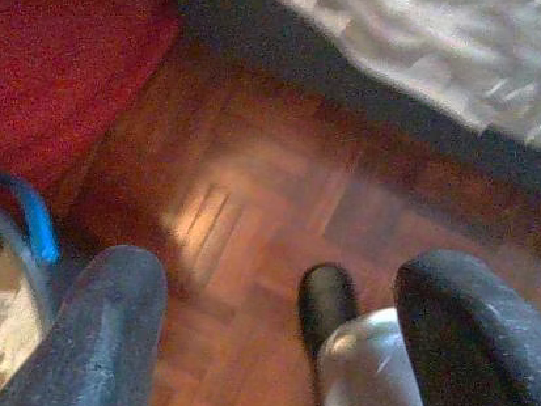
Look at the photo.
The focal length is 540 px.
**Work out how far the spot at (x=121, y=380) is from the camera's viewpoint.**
approximately 0.062 metres

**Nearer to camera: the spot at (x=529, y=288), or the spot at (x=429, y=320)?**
the spot at (x=429, y=320)

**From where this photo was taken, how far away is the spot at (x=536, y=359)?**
approximately 0.065 metres

